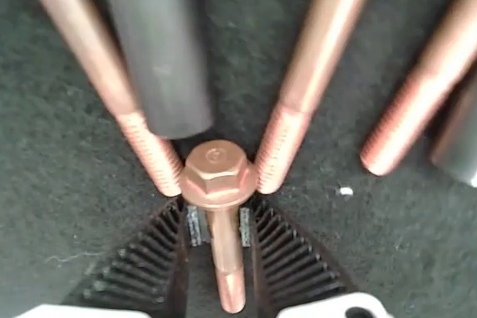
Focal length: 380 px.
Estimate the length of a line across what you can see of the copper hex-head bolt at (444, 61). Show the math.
Real size ~ 1.1 cm
Edge pixels: (425, 48), (464, 74)
Size in the image = sqrt((464 - 425)**2 + (74 - 48)**2) = 47 px
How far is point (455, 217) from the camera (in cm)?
12.4
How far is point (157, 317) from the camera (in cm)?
8.0
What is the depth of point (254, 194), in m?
0.11
